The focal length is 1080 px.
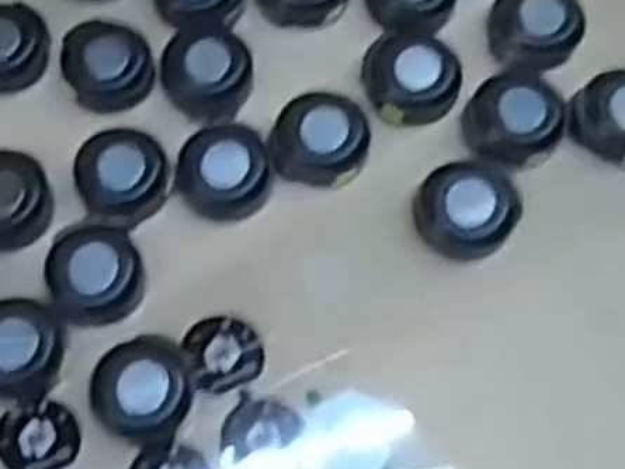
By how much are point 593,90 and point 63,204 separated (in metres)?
0.168

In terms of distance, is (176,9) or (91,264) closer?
(91,264)

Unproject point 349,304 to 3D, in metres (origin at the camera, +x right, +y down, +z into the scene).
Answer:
(0.010, 0.021, 0.325)

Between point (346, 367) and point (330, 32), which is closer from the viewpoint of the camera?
point (346, 367)

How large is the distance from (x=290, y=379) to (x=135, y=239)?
0.063 m

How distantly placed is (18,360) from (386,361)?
0.350 ft

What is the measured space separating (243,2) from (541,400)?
0.158 metres

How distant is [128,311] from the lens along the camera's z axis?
31.6 cm

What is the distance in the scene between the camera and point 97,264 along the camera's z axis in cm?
31.1

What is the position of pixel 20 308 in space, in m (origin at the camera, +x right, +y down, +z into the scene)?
(-0.085, 0.022, 0.309)

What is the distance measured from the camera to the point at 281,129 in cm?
33.4

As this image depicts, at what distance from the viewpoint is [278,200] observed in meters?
0.336

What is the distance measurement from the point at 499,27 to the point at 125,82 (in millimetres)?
123

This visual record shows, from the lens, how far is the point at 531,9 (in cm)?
35.1

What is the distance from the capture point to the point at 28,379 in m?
0.307

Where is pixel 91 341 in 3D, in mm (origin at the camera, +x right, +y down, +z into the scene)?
(-65, 31, 312)

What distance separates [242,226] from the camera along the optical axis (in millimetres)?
333

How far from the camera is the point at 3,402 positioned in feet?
1.003

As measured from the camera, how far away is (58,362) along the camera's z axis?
30.9 cm
